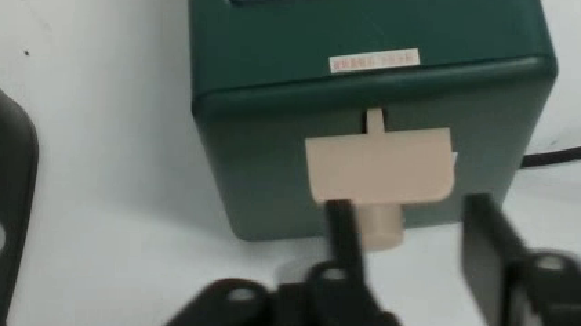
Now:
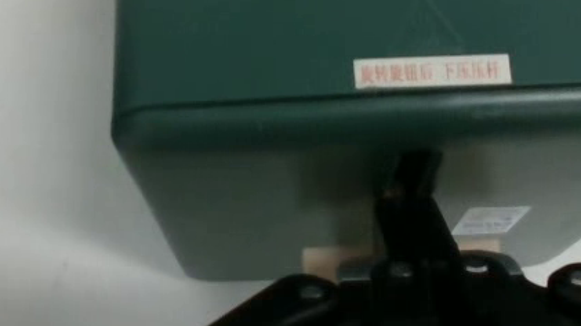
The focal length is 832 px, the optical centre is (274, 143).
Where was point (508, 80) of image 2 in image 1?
[418, 63]
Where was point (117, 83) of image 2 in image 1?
[194, 80]
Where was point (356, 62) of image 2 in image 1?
[330, 58]
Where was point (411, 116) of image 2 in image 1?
[364, 87]
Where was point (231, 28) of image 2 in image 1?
[257, 44]
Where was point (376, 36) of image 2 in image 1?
[341, 43]
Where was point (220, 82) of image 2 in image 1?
[253, 74]
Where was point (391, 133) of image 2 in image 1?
[353, 98]
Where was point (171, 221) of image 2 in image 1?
[226, 178]
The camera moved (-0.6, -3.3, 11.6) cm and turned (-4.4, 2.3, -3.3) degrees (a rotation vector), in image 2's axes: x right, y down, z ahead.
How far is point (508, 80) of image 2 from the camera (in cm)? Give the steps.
Same point in image 1: (418, 63)
Lens distortion: small
With the camera's turn undone = (418, 63) rotated by (4.4, -2.3, 3.3) degrees = (391, 6)
Disparity in x = 391 - 508 = -117 px
Pixels from centre = 391 - 274 = 117 px
Depth = (focal length · move right - pixels from centre · move ahead) / disparity = (832 · (-0.6) - 117 · 11.6) / (-117) = (-499.2 - 1357.2) / (-117) = -1856.4 / (-117) = 15.9 cm
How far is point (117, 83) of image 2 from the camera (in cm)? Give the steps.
Same point in image 1: (194, 80)
Lens distortion: small
With the camera's turn undone = (194, 80) rotated by (4.4, -2.3, 3.3) degrees = (165, 9)
Disparity in y = 9 - 83 = -74 px
Pixels from centre = 9 - 143 = -134 px
Depth = (focal length · move down - pixels from centre · move ahead) / disparity = (832 · (-3.3) - (-134) · 11.6) / (-74) = (-2745.6 - (-1554.4)) / (-74) = -1191.2 / (-74) = 16.1 cm
